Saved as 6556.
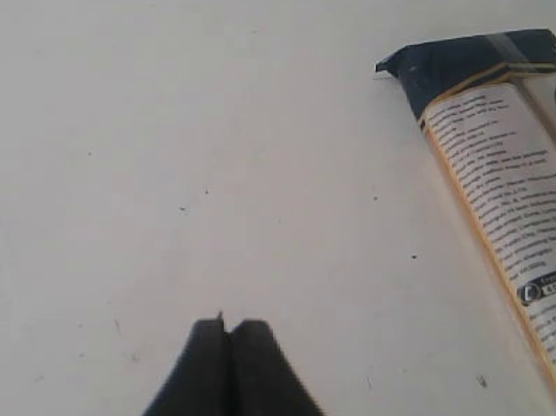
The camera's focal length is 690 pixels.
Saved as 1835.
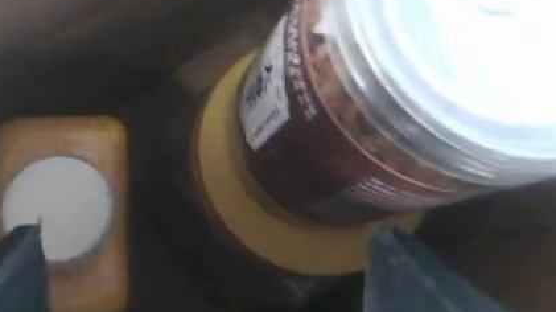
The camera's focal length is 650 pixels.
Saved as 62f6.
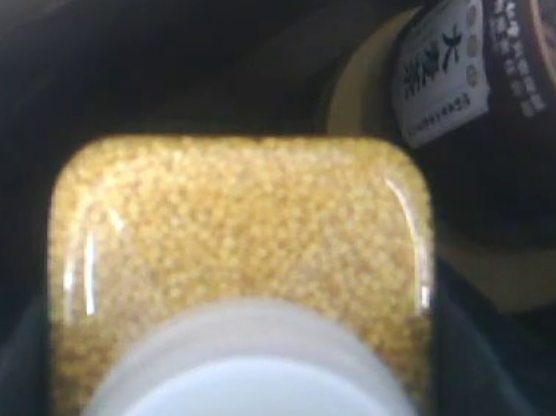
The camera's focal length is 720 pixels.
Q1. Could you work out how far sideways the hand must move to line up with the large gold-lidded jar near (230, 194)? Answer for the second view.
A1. Should be 0.009 m right.

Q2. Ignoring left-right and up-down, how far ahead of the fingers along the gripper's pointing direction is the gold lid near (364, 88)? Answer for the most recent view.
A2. Approx. 0.091 m.

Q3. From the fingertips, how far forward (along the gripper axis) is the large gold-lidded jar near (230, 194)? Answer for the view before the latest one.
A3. Looks like 0.104 m.

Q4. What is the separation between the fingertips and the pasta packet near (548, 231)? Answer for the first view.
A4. Estimated at 0.195 m.

